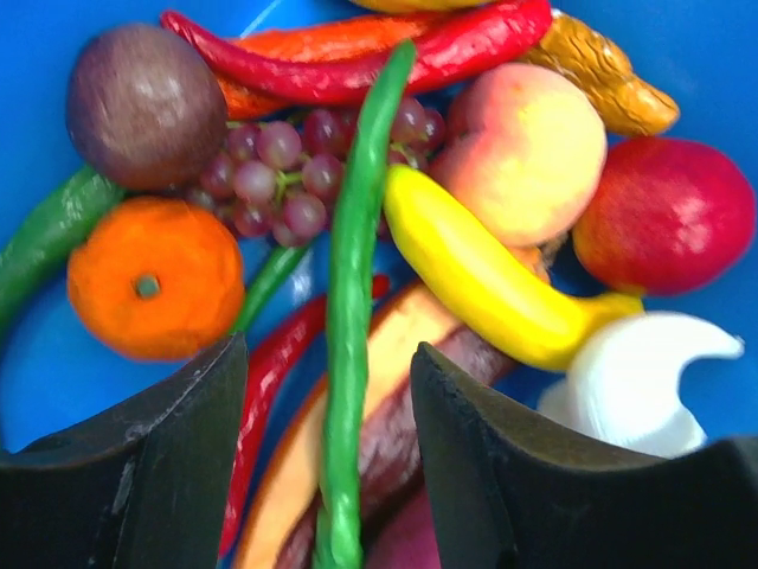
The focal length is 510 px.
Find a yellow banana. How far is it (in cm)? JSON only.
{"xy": [535, 320], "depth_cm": 21.5}
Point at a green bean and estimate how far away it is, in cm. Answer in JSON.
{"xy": [361, 196], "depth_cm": 20.1}
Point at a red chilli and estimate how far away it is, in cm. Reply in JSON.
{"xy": [487, 36], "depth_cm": 20.6}
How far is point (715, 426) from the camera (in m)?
0.20
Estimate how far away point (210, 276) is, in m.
0.20
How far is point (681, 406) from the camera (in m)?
0.20
